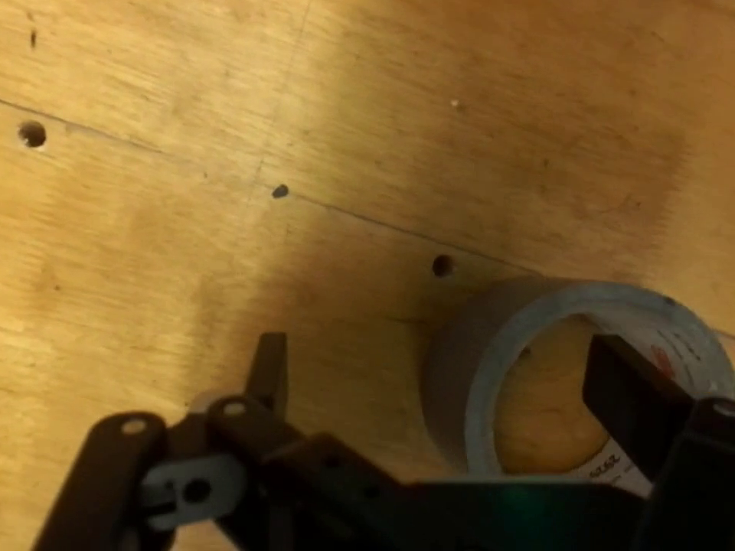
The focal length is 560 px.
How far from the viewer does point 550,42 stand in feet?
0.753

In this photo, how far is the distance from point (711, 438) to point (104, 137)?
19.9cm

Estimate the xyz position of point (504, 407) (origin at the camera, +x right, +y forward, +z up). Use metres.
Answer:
(0.055, 0.231, -0.054)

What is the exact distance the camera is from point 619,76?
0.773 feet

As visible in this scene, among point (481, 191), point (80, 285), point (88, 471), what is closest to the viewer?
point (88, 471)

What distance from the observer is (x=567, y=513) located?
0.090m

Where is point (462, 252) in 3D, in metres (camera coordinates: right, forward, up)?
(0.038, 0.226, 0.009)

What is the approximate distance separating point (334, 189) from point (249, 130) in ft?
0.127

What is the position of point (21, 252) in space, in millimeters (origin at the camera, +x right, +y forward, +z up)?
(-124, 194, 8)

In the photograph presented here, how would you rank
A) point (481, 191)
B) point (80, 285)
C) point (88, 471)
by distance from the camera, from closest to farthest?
point (88, 471), point (80, 285), point (481, 191)

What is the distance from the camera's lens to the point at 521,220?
230mm

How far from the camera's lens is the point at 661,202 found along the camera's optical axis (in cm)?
24.1

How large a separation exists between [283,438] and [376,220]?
12.9 cm

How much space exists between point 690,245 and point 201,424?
21.9 centimetres

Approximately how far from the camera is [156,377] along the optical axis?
0.204 m

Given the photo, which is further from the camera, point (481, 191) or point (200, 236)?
point (481, 191)

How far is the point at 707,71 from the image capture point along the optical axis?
243mm

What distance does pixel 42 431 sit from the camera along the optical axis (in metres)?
0.197

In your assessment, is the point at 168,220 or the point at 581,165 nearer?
the point at 168,220

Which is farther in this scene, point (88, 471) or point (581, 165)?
point (581, 165)

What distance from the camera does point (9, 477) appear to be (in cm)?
19.6

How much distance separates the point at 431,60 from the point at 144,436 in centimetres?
17.7

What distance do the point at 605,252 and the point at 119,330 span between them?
0.194 metres
